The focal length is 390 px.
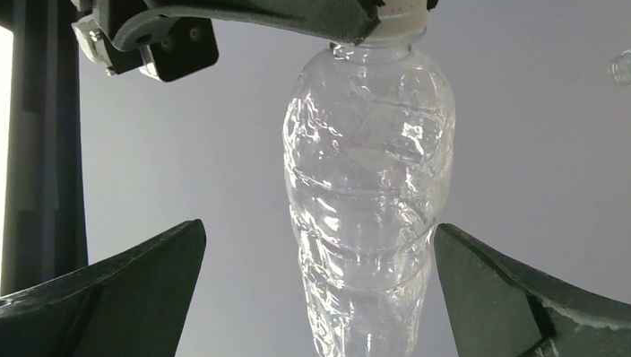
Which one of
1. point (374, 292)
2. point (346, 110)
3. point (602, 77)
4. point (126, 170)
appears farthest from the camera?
point (126, 170)

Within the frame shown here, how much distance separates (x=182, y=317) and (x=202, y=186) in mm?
670

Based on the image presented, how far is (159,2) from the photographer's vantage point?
0.445 ft

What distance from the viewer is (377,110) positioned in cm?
11.8

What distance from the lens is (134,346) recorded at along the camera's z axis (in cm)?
10.2

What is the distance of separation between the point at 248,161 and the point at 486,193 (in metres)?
0.438

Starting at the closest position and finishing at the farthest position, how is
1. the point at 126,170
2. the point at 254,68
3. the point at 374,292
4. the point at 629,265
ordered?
the point at 374,292
the point at 629,265
the point at 254,68
the point at 126,170

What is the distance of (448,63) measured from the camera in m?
0.708

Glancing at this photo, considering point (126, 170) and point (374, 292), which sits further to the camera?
point (126, 170)

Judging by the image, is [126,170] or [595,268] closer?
[595,268]

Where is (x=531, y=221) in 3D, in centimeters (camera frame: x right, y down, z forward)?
(36.3, 7.2, 62.9)

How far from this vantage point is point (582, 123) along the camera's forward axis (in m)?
0.614

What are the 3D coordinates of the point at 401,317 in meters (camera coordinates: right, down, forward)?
(0.039, 0.064, 0.176)

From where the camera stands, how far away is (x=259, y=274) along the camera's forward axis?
72.2 cm

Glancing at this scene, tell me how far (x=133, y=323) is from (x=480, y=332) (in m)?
0.090

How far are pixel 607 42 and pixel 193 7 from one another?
2.414ft

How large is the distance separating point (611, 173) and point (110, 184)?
3.137 feet

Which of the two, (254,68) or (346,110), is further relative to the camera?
(254,68)

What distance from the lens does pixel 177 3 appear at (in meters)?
0.136

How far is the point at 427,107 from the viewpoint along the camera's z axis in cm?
12.0

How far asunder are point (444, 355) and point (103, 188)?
0.764 metres

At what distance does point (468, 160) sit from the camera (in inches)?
26.69

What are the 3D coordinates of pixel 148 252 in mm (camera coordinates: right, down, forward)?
(-46, 20, 111)
